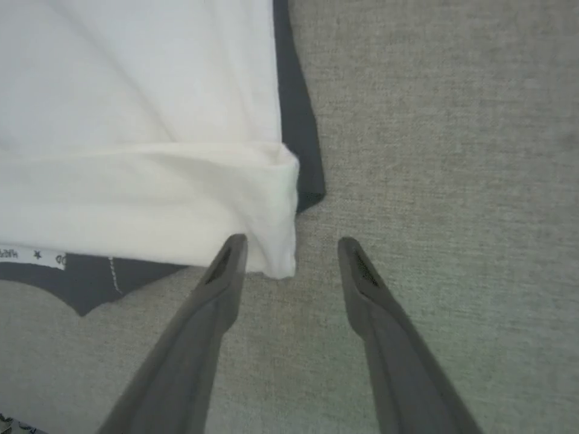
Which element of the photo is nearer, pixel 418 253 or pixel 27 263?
pixel 418 253

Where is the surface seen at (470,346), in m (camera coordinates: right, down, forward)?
(0.064, 0.046, 0.106)

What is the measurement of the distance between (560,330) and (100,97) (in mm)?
201

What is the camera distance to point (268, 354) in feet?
0.410

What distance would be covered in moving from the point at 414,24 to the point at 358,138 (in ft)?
0.147

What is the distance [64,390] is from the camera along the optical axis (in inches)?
6.13

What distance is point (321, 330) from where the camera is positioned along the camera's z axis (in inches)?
4.67

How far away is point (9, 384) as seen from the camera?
16.6cm

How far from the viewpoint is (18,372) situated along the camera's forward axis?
163 millimetres

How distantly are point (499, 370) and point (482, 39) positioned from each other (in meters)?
0.115

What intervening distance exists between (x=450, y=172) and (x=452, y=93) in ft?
0.089

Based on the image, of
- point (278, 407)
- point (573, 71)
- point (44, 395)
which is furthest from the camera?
point (44, 395)

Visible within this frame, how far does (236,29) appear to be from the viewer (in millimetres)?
113

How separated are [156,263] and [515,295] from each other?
0.142 m

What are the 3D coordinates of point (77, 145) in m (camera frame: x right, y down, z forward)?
(-0.098, -0.033, 0.132)

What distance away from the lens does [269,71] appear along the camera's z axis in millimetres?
113

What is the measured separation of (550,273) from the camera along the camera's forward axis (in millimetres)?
99

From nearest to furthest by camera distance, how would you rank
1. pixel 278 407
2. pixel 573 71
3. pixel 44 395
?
1. pixel 573 71
2. pixel 278 407
3. pixel 44 395

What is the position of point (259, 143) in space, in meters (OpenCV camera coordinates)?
(-0.012, -0.029, 0.116)

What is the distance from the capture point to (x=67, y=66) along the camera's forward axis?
13.1 cm

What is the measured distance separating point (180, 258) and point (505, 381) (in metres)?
0.131

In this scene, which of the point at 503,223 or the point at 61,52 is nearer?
the point at 503,223

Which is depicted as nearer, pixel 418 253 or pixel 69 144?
pixel 418 253
